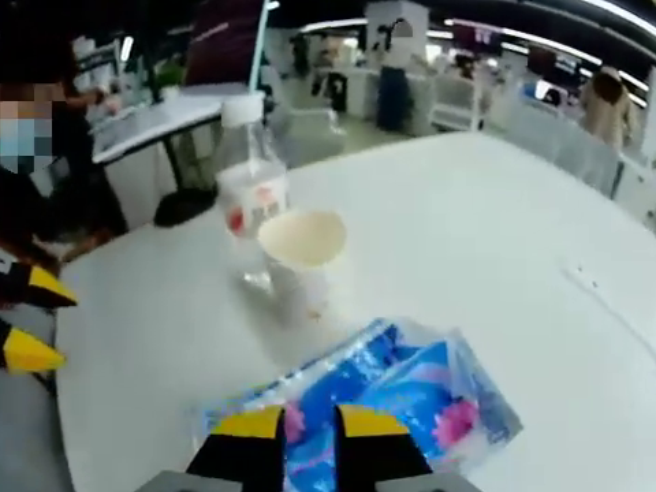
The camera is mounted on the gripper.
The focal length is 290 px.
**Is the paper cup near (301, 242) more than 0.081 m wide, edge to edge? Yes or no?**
no

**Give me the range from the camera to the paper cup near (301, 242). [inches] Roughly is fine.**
Roughly 8 in.

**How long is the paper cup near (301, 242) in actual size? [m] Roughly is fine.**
Somewhere around 0.09 m.

